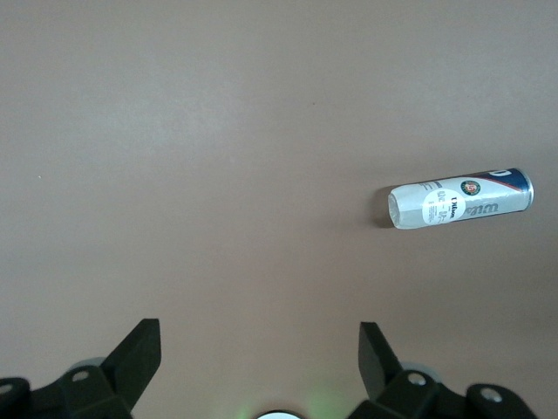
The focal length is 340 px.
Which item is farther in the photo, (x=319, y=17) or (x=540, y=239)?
(x=540, y=239)

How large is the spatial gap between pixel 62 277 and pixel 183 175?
0.318 meters

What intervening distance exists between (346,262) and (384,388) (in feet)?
1.750

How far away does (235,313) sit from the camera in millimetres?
663

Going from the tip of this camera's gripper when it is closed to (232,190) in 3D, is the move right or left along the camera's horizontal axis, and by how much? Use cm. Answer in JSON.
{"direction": "left", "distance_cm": 7.9}

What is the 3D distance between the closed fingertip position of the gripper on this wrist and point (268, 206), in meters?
0.459

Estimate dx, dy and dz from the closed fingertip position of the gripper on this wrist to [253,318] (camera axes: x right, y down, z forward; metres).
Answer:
(-0.046, 0.144, 0.500)

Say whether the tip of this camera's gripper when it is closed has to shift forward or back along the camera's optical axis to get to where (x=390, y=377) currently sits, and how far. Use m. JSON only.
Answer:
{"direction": "back", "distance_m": 0.052}

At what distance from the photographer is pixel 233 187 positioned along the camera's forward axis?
610mm

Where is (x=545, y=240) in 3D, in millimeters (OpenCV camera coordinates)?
(492, 51, 625)

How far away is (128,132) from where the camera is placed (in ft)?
1.940

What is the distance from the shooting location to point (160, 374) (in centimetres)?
69.5

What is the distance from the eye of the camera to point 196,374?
693 millimetres

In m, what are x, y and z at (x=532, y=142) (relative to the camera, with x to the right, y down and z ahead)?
(0.440, -0.124, 0.588)

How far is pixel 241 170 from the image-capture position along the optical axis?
0.604m

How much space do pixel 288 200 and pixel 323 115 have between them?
16.0cm

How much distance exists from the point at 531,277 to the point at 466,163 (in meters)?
0.261

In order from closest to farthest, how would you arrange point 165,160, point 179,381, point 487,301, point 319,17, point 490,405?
point 490,405, point 319,17, point 165,160, point 487,301, point 179,381

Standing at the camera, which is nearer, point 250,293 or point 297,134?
point 297,134

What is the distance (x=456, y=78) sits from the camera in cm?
56.7

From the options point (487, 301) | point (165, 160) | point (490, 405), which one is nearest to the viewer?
point (490, 405)

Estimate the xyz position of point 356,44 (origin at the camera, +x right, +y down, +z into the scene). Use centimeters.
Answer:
(12.4, -27.9, 55.8)

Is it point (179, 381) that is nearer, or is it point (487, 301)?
point (487, 301)

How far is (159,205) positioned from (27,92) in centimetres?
29.2

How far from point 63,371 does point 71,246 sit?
27.6cm

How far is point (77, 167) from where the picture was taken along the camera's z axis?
60.5 centimetres

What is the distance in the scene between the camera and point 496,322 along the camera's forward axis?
0.660 m
